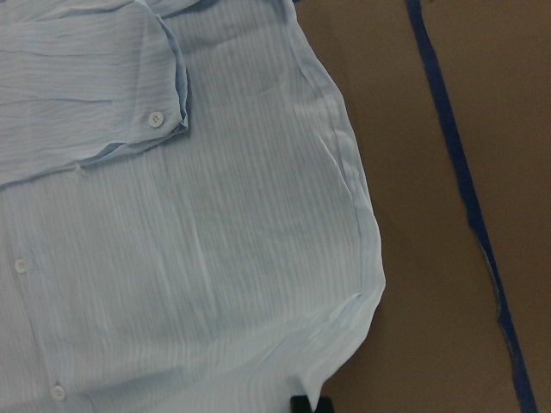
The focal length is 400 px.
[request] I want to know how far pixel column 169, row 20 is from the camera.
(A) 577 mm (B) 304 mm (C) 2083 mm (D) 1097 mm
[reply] B
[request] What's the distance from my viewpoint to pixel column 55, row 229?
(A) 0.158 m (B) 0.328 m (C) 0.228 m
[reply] B
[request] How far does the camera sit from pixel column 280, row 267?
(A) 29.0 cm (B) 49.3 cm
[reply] A
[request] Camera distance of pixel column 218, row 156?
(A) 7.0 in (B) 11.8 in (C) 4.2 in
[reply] B
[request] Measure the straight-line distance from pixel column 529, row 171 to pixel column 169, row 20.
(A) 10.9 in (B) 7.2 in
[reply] A
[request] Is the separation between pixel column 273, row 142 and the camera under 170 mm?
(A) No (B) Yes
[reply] A
